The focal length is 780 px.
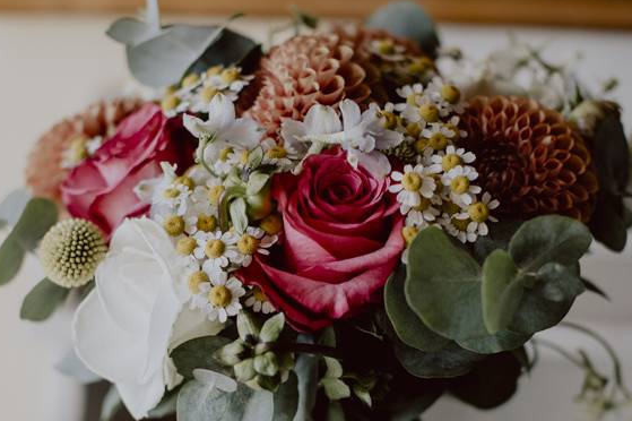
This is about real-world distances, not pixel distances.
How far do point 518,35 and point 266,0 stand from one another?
0.92ft

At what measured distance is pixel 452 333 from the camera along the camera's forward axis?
0.33m

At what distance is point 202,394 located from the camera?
37 centimetres

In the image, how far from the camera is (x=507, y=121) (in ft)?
1.28

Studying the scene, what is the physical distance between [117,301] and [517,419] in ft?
1.66

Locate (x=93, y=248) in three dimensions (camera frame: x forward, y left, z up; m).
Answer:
(0.38, 0.11, -0.02)

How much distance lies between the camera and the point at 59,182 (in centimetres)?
45

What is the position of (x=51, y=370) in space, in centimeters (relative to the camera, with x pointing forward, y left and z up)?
(64, 22, -13)

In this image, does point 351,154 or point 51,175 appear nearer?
point 351,154

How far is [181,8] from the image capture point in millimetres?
879

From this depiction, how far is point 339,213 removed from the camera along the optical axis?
34 cm

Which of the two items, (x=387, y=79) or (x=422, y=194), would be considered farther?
(x=387, y=79)

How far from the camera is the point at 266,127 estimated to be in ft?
1.23

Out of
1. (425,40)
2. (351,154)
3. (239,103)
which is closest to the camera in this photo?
(351,154)

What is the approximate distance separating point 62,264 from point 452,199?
0.62 feet

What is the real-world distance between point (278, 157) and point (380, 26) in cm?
25

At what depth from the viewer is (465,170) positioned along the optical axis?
0.35m

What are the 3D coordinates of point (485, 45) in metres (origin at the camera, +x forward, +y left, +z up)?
(0.85, -0.18, 0.18)

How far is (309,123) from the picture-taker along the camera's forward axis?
1.16ft

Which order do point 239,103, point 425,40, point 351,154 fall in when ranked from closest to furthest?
point 351,154
point 239,103
point 425,40

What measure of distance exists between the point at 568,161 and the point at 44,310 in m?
0.29

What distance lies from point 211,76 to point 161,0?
507mm
